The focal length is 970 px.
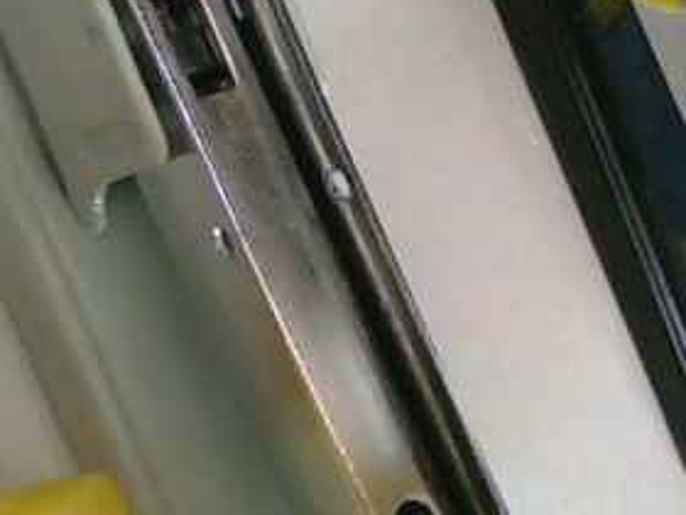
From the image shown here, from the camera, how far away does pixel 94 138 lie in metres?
0.101

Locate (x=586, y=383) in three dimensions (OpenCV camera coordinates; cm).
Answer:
(4.0, 2.1, 15.8)

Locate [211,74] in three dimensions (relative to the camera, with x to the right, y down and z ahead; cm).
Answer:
(-1.3, -1.9, 10.2)

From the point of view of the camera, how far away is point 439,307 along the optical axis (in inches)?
5.58

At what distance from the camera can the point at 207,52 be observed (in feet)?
0.333

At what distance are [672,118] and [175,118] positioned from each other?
0.089 m

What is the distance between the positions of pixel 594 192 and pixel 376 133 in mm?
42

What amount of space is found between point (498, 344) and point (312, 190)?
5.4cm

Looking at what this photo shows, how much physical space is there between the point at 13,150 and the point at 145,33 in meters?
0.023

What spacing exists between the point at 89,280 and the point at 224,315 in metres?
0.017

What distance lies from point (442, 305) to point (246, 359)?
0.149ft

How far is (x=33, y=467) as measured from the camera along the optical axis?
10.9 centimetres

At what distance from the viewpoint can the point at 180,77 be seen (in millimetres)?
95

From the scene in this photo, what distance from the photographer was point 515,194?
152 millimetres

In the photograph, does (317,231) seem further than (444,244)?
No

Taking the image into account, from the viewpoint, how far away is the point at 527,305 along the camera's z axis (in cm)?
15.2

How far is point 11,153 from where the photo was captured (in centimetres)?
10.8

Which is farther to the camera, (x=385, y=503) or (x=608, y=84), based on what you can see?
(x=608, y=84)

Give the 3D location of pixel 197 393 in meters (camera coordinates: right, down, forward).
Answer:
(-0.016, 0.015, 0.116)

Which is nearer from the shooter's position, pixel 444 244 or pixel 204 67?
pixel 204 67

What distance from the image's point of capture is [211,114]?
99 millimetres
